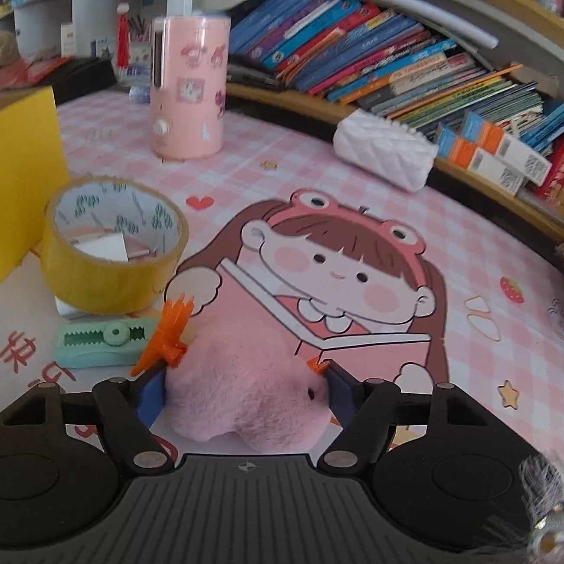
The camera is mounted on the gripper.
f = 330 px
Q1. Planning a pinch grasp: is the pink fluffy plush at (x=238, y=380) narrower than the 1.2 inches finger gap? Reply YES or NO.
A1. NO

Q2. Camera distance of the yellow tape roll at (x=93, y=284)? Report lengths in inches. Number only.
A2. 6.1

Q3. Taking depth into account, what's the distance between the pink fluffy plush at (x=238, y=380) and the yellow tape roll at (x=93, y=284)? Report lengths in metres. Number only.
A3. 0.095

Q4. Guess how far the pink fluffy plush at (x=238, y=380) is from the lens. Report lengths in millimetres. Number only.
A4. 109

